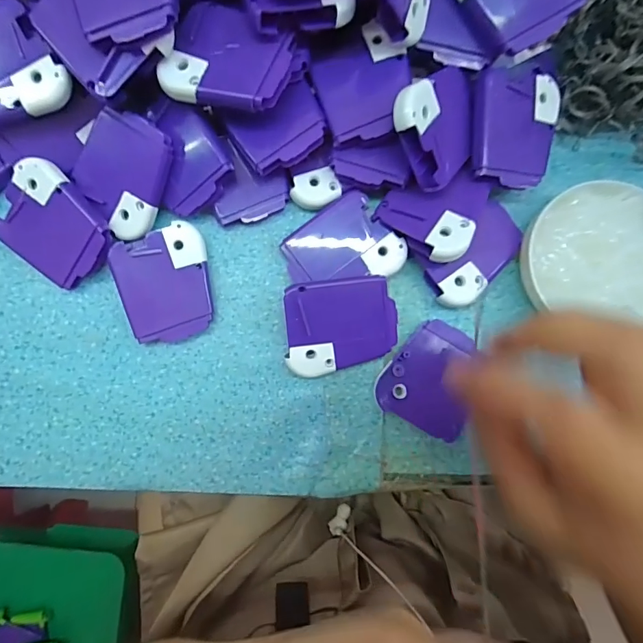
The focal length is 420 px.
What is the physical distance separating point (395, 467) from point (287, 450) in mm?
62

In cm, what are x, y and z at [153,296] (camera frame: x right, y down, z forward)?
(-9.4, -1.4, 22.7)

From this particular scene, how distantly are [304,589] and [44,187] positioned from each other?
315 mm

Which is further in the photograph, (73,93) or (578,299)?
(578,299)

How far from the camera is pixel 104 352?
0.235 m

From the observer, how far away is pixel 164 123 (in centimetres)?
22.3

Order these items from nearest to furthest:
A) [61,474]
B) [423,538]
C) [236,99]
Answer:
1. [236,99]
2. [61,474]
3. [423,538]

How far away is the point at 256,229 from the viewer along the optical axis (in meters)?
0.249

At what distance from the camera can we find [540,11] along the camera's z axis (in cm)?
21.5

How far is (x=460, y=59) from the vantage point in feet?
0.749

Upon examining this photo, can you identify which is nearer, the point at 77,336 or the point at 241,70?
the point at 241,70

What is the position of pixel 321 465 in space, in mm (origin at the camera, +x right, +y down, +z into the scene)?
(-1, 81, 243)

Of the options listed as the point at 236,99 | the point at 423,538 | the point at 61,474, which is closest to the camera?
the point at 236,99

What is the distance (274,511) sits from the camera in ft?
1.139

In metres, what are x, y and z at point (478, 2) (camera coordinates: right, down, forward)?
(0.077, -0.159, 0.213)

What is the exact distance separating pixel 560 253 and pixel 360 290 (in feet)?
0.367

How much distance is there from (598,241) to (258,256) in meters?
0.188

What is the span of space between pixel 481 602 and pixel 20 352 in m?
0.352

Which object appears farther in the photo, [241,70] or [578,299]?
[578,299]

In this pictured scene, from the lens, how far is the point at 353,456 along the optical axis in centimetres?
24.5

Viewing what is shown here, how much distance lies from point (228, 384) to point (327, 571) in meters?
0.199

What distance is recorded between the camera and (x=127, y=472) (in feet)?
0.759

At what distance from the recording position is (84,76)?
0.641 feet
